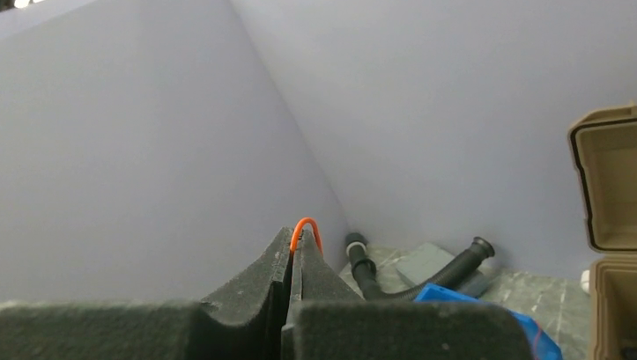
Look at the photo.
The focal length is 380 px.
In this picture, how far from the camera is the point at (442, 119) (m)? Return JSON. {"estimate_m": 0.758}
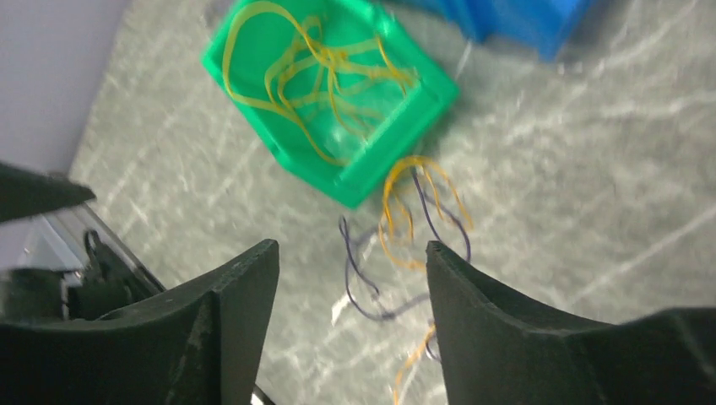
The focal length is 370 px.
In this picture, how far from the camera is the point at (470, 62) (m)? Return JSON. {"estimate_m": 0.283}
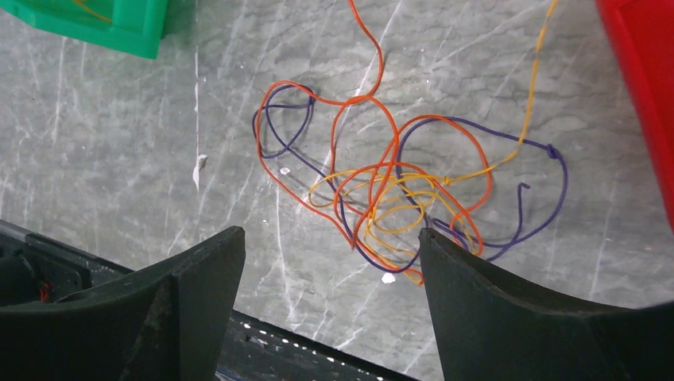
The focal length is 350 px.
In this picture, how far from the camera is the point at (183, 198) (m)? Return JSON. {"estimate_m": 0.301}
